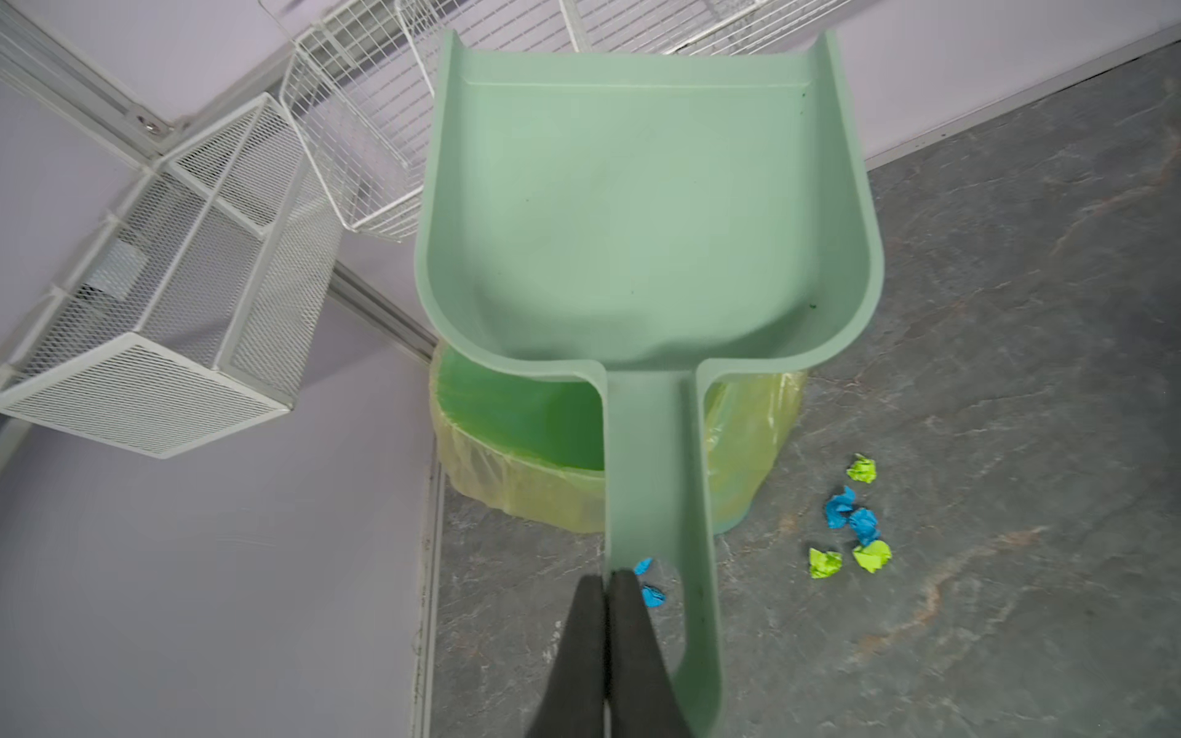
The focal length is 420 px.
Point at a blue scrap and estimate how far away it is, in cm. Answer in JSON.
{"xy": [838, 505], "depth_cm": 38.3}
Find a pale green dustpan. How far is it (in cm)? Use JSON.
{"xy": [649, 244], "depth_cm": 15.8}
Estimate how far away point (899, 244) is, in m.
0.473
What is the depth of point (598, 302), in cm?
15.6
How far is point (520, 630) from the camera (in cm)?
45.4
